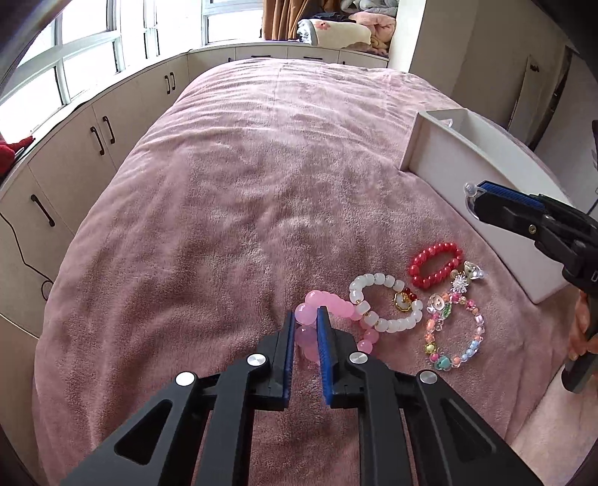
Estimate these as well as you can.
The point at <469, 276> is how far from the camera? ~20.3 centimetres
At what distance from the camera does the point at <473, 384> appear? ~14.0 centimetres
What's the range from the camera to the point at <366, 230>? ~21.6 centimetres
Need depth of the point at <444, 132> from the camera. ~20.7 centimetres
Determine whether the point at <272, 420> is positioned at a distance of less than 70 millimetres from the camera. nope
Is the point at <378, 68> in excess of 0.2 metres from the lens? yep
